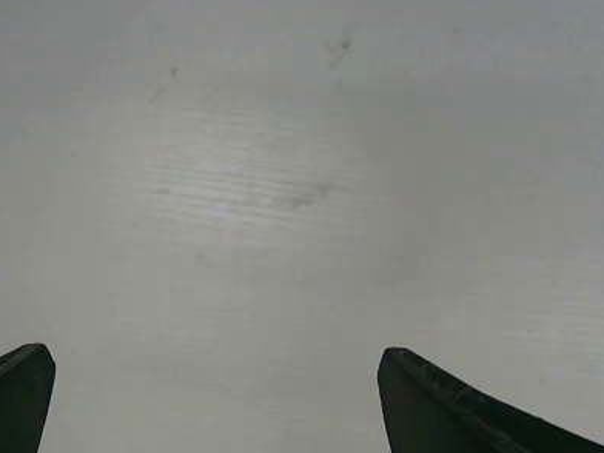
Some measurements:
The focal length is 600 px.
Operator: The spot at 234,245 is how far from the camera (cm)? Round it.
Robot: 32 cm
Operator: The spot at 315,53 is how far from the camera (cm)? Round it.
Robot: 34 cm
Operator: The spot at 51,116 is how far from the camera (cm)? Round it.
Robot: 33 cm
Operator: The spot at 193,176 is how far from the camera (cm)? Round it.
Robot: 33 cm
